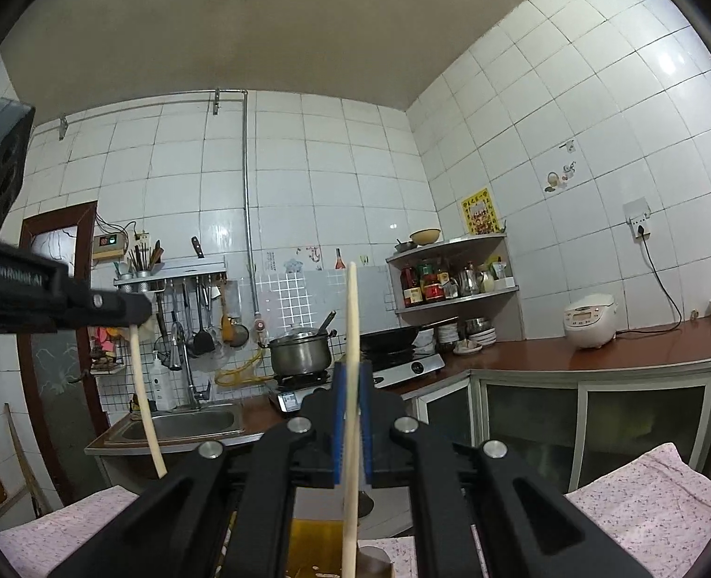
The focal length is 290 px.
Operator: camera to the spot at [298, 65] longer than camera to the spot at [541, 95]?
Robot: Yes.
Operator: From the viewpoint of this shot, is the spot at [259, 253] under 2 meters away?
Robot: Yes.
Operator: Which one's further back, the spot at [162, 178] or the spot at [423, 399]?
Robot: spot at [162, 178]
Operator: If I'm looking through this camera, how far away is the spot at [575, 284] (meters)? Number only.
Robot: 1.14
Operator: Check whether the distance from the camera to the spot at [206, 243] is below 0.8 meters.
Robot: No.
